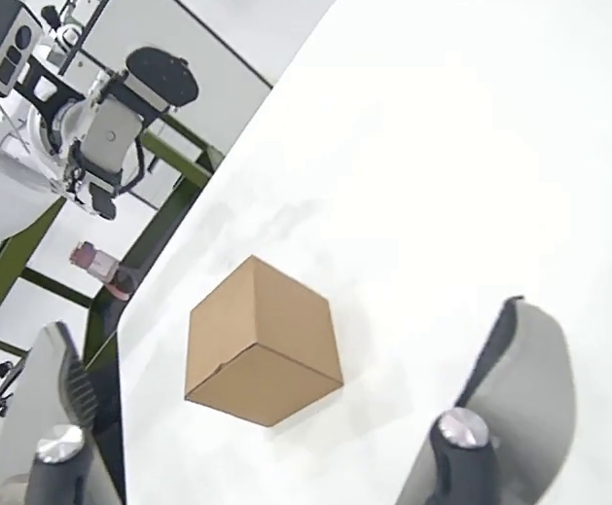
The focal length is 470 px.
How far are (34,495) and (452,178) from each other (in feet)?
1.074

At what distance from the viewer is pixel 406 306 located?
1.046 feet

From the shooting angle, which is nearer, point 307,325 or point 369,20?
point 307,325

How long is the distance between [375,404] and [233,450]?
0.156 metres

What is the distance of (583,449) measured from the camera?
0.649ft

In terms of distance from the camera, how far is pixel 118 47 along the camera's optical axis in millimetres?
1574

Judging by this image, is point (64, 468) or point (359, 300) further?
point (359, 300)

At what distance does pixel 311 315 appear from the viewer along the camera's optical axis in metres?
0.348

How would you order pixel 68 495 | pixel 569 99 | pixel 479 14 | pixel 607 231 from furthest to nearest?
pixel 479 14 > pixel 569 99 > pixel 607 231 > pixel 68 495

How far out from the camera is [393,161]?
0.408 meters

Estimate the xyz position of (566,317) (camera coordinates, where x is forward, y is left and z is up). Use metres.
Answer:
(0.234, -0.130, -0.032)

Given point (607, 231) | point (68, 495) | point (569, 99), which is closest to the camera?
point (68, 495)

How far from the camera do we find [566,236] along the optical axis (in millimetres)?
256

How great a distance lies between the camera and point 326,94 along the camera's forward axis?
56.5 cm

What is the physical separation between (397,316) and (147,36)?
5.302 feet

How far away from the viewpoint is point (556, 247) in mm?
257

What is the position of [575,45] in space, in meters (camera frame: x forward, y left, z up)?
(0.317, -0.174, 0.135)

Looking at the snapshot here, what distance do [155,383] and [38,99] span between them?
0.331 meters

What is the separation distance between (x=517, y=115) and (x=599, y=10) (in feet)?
0.266

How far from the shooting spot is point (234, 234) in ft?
1.872

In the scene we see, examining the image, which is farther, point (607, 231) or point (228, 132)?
point (228, 132)

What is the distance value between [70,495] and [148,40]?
1.786m

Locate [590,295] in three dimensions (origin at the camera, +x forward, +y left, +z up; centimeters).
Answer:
(23.1, -13.9, -2.1)
